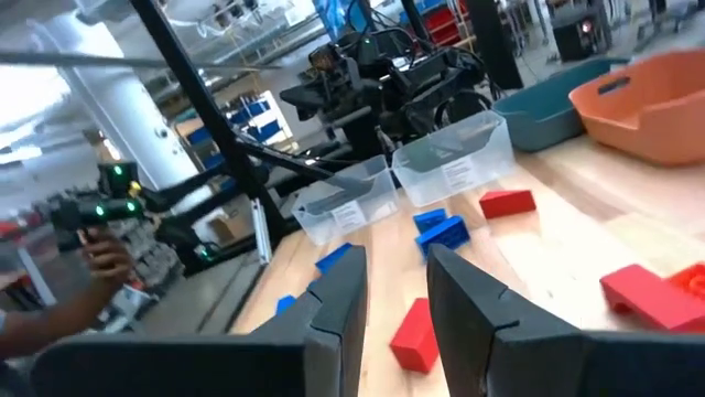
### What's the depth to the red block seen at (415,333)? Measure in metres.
0.309

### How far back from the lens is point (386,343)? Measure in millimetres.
361

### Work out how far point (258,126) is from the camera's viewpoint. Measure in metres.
4.286

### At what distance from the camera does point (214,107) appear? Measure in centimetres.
73.6

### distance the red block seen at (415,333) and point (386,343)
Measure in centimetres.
6.3

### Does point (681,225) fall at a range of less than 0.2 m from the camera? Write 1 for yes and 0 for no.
0

